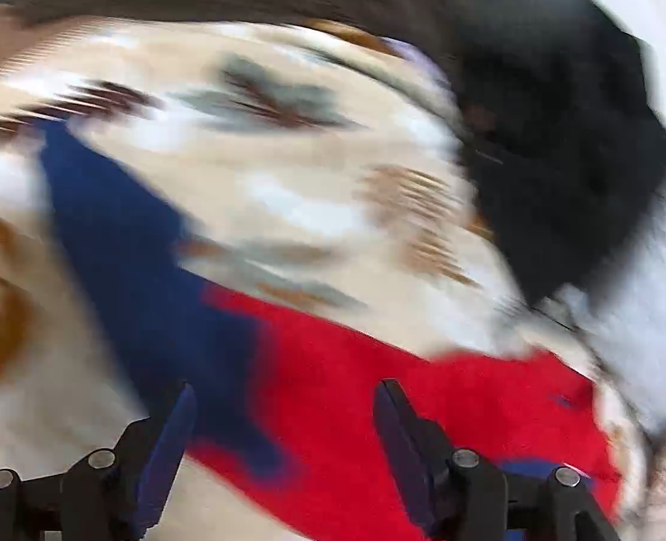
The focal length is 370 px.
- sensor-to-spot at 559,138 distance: 0.333 m.
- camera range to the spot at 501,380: 0.267 m.
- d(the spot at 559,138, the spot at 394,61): 0.204 m.
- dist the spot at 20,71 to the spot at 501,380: 0.473 m.
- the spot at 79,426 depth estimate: 0.127 m.
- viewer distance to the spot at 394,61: 0.373 m.
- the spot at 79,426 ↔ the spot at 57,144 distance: 0.182 m.
